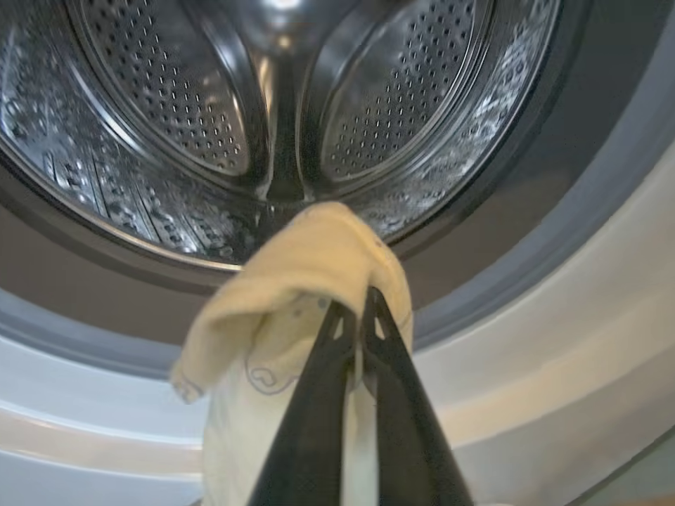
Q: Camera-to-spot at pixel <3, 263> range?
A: 0.154 meters.
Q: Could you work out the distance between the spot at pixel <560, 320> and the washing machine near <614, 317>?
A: 0.026 meters.
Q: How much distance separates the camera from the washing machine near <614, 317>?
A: 0.152 meters.
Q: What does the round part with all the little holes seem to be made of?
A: It seems to be made of shiny metal.
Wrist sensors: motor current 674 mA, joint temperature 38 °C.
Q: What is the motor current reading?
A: The motor current is 674 mA.
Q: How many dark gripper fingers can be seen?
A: Two dark gripper fingers can be seen.
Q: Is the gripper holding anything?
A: Yes, it is holding a pale yellow cloth.
